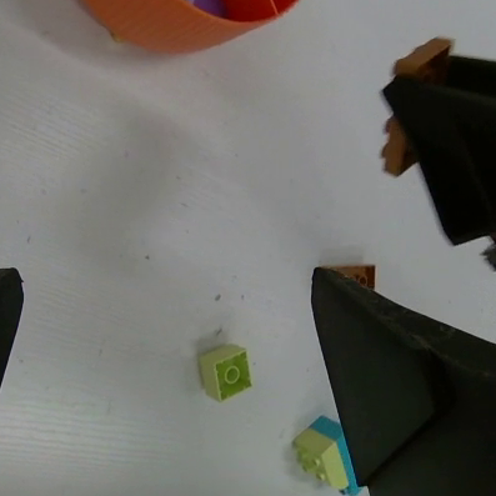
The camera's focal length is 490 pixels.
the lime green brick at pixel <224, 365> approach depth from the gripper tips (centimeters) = 6.7
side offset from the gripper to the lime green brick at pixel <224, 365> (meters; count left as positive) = -0.037
